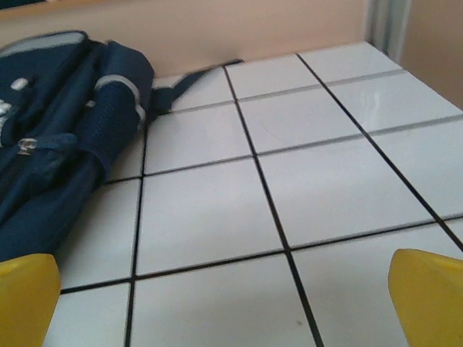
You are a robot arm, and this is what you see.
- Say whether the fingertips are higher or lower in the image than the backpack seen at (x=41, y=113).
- Lower
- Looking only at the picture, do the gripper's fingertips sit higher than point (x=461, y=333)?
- Yes
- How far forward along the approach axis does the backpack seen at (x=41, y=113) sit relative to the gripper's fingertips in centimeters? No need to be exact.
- 20 cm
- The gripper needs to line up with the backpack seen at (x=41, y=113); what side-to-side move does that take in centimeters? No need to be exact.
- Left by 15 cm
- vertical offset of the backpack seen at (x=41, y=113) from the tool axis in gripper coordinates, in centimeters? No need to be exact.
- Down by 3 cm
